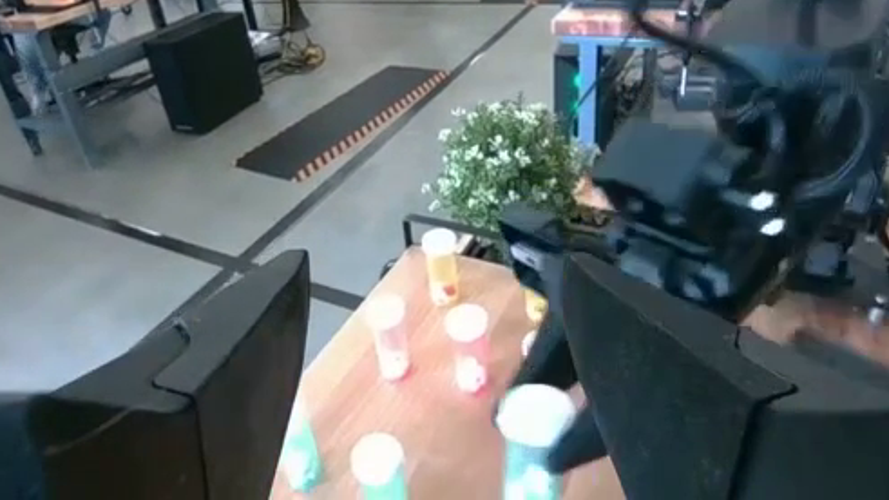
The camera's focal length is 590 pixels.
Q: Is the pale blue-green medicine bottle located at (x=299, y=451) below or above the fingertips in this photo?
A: Below.
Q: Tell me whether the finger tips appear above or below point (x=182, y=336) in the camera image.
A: Above.
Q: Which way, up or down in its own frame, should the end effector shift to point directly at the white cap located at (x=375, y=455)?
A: Down.
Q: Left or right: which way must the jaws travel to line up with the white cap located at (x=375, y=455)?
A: Left.
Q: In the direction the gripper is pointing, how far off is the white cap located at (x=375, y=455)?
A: Approximately 14.7 centimeters.
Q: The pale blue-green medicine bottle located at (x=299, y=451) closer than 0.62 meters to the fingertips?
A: Yes.
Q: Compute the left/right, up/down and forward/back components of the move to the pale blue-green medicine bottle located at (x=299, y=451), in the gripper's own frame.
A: Left by 6.8 centimeters, down by 22.2 centimeters and forward by 18.1 centimeters.
